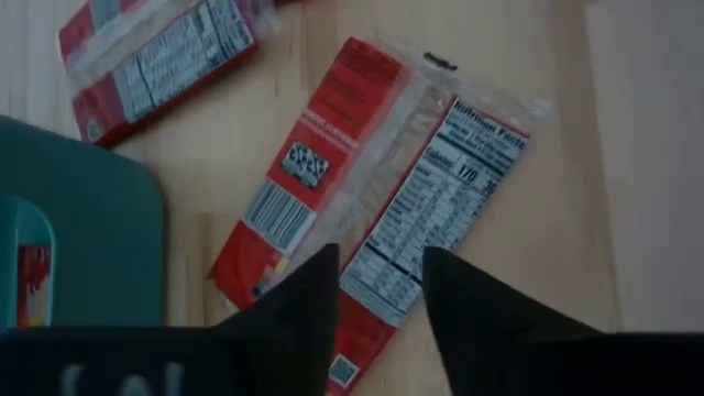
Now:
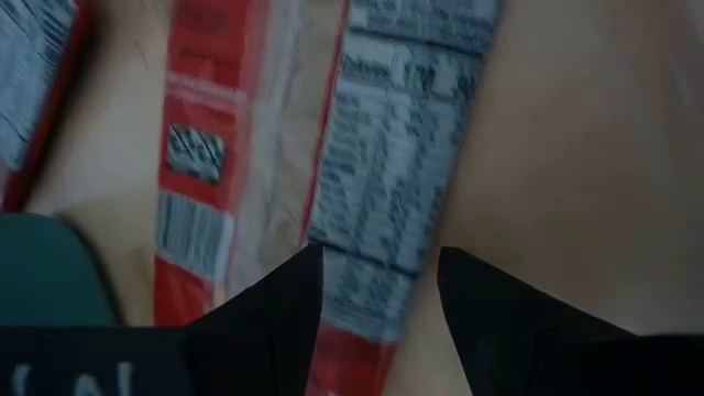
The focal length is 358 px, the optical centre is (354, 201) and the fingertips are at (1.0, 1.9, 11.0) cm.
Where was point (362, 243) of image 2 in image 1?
[399, 256]
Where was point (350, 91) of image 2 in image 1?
[425, 169]
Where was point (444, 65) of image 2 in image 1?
[483, 173]
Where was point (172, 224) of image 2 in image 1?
[265, 206]
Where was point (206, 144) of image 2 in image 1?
[315, 162]
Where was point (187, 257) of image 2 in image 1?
[268, 232]
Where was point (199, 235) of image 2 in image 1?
[285, 219]
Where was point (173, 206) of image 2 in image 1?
[272, 193]
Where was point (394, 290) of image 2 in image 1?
[409, 292]
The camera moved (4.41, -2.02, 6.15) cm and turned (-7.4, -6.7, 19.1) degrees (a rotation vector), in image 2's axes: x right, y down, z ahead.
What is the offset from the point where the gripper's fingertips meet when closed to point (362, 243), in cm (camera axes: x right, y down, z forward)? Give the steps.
Match in image 1: (399, 256)
Lens distortion: small
Corrected for the turn = (399, 256) rotated by (7.4, 6.7, -19.1) degrees = (449, 186)
Parallax in x = 449 - 362 = 87 px
Pixels from centre = 449 - 354 = 95 px
Depth = (focal length × move right - pixels from centre × move ahead) / parallax = (358 × 4.41 - 95 × 6.15) / 87 = (1578.78 - 584.25) / 87 = 994.53 / 87 = 11.4 cm
Right of the camera = (x - centre x) × depth / focal length = (362 - 354) × 11.4 / 358 = 0.3 cm
Down from the camera = (y - centre y) × depth / focal length = (243 - 201) × 11.4 / 358 = 1.3 cm
Offset = (right, down, depth) - fingertips = (0.3, 1.3, 11.4) - (1.0, 1.9, 11.0) = (-0.7, -0.6, 0.4) cm
Is that point where the fingertips would close? maybe
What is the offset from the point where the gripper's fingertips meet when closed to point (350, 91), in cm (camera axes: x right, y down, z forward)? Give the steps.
Match in image 1: (425, 169)
Lens distortion: small
Corrected for the turn = (425, 169) rotated by (7.4, 6.7, -19.1) degrees = (448, 91)
Parallax in x = 448 - 350 = 98 px
Pixels from centre = 448 - 354 = 94 px
Depth = (focal length × move right - pixels from centre × move ahead) / parallax = (358 × 4.41 - 94 × 6.15) / 98 = (1578.78 - 578.1) / 98 = 1000.68 / 98 = 10.2 cm
Right of the camera = (x - centre x) × depth / focal length = (350 - 354) × 10.2 / 358 = -0.1 cm
Down from the camera = (y - centre y) × depth / focal length = (91 - 201) × 10.2 / 358 = -3.1 cm
Offset = (right, down, depth) - fingertips = (-0.1, -3.1, 10.2) - (1.0, 1.9, 11.0) = (-1.1, -5.0, -0.8) cm
Is that point where the fingertips would close? no
